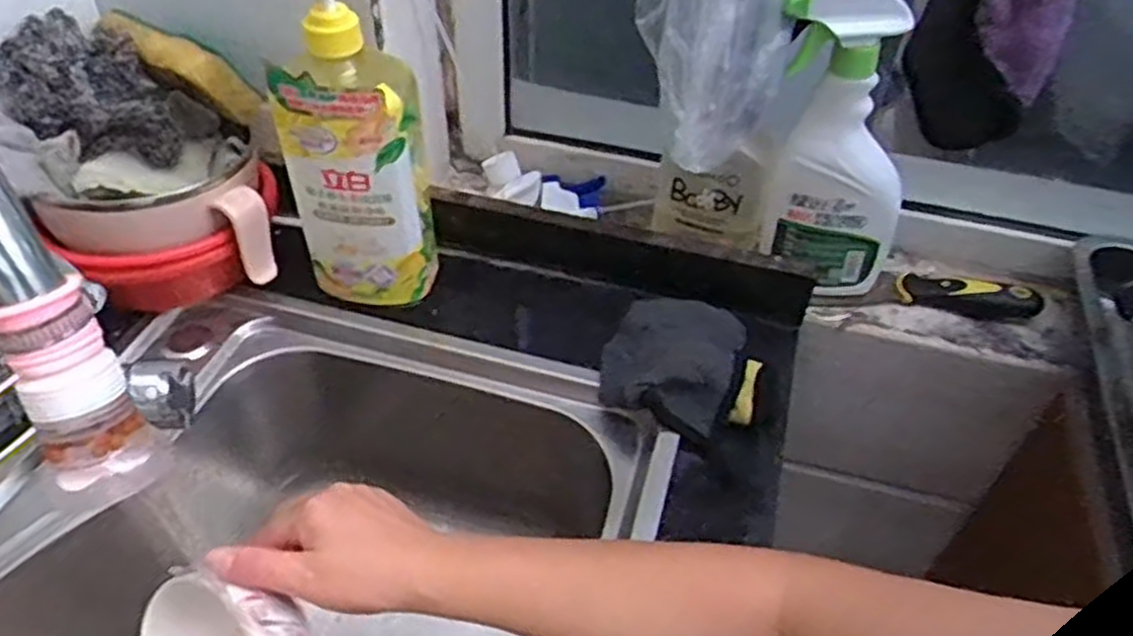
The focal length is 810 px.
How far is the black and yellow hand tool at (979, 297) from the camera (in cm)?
66.5
